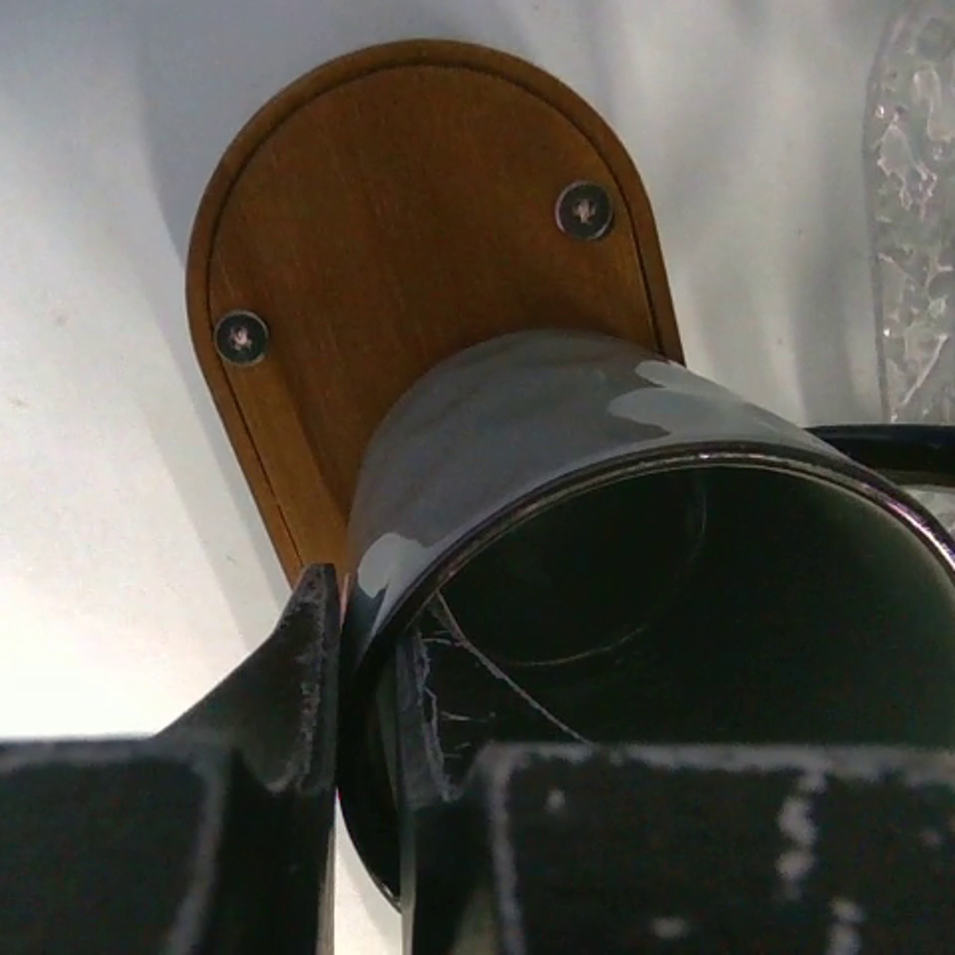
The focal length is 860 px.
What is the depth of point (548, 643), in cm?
18.8
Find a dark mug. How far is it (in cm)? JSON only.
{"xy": [659, 572], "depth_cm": 18.7}
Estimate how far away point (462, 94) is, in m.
0.17
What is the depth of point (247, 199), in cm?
17.4
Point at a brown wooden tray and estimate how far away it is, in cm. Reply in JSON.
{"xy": [379, 237], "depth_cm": 17.8}
